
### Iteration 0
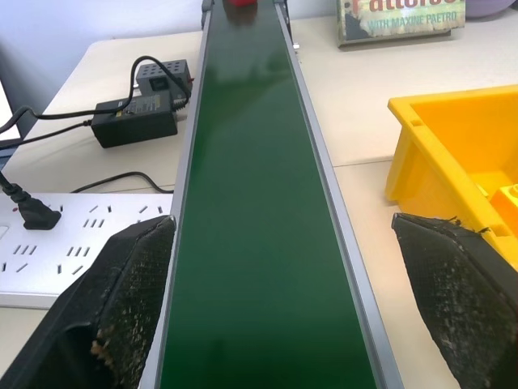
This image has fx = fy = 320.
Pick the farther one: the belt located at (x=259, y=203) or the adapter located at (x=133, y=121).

The adapter

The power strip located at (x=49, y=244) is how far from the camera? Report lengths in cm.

Roughly 23 cm

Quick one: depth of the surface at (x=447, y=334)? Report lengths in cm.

Roughly 7 cm


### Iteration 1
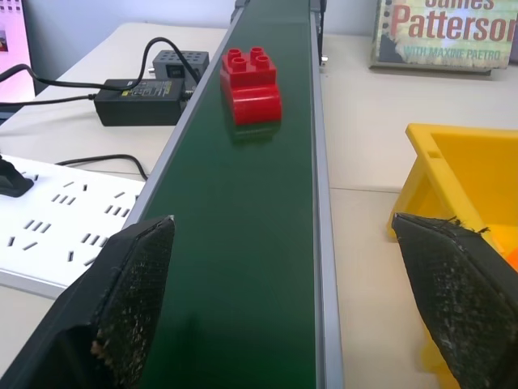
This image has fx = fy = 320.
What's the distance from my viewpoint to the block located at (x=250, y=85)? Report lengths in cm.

Roughly 21 cm

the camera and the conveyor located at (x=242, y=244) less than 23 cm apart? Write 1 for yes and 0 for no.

1

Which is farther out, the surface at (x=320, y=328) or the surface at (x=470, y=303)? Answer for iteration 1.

The surface at (x=320, y=328)


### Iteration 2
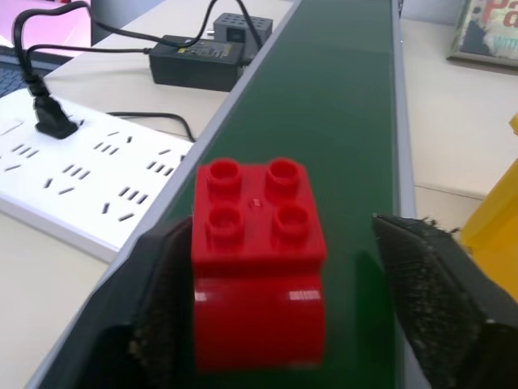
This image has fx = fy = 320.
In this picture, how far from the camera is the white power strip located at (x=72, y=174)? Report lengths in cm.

Roughly 19 cm

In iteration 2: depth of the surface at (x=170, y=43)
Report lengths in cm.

Roughly 31 cm

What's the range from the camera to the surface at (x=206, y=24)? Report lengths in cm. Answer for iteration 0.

Roughly 39 cm


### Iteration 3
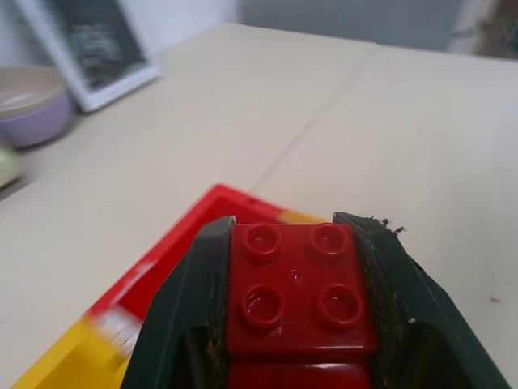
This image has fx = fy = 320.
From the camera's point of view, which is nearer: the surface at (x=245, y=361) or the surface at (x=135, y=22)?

The surface at (x=245, y=361)

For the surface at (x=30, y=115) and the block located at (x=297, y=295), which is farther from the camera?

The surface at (x=30, y=115)

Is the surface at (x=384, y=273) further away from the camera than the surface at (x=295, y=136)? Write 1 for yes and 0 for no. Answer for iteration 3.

0

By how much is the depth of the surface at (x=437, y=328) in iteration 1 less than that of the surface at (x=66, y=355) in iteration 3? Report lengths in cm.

7 cm

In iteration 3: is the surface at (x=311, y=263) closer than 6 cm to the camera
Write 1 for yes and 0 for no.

0

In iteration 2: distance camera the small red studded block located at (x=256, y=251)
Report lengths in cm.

Roughly 8 cm

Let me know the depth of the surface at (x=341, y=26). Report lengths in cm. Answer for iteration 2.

Roughly 26 cm

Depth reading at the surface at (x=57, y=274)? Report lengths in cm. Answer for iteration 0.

Roughly 21 cm

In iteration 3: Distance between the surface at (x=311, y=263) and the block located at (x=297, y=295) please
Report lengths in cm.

Roughly 1 cm

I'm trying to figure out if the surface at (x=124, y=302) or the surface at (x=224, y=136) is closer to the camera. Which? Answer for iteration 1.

The surface at (x=124, y=302)

